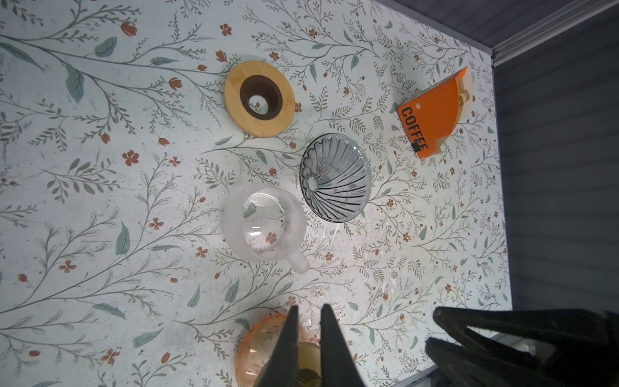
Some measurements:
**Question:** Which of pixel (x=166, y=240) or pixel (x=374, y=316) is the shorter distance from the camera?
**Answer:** pixel (x=166, y=240)

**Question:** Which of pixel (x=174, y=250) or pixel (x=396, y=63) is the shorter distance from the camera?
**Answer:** pixel (x=174, y=250)

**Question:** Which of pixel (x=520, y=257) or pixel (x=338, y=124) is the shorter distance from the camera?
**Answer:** pixel (x=338, y=124)

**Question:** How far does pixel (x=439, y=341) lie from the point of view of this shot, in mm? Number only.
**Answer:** 142

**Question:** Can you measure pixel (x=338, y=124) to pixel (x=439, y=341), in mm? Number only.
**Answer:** 325

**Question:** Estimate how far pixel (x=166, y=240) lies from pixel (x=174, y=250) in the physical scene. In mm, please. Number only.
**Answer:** 14

